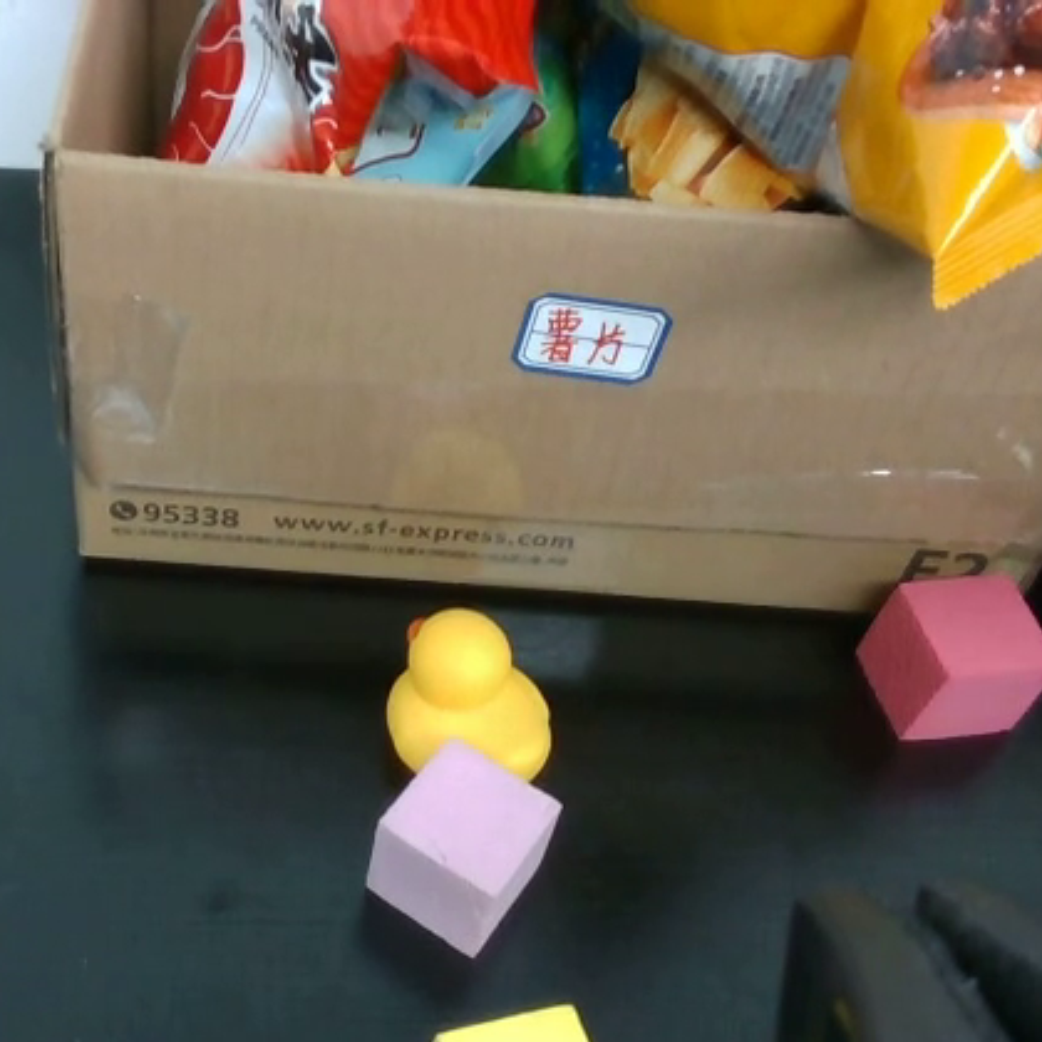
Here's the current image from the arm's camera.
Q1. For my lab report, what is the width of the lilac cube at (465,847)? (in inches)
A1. Around 1.7 in, I'd say.

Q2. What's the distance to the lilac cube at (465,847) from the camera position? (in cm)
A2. Maybe 39.8 cm.

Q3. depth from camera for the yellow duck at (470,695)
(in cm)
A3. Depth: 43.7 cm.

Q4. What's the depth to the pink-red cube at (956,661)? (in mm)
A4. The pink-red cube at (956,661) sits about 452 mm away.

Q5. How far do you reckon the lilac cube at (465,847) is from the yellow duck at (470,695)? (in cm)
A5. Roughly 5.5 cm in a straight line.

